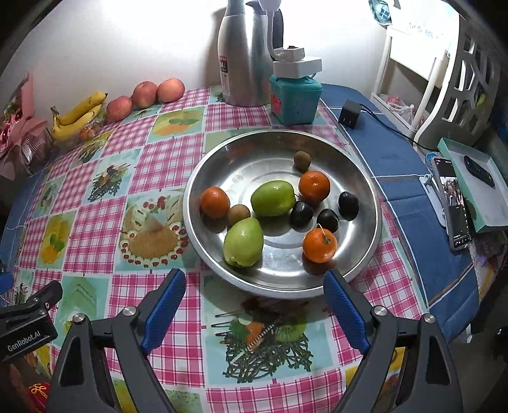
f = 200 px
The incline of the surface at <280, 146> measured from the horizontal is 50°.
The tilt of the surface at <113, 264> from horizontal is 0°.
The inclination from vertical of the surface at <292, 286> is 29°.
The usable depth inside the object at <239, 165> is 3.4 cm.
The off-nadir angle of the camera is 33°.
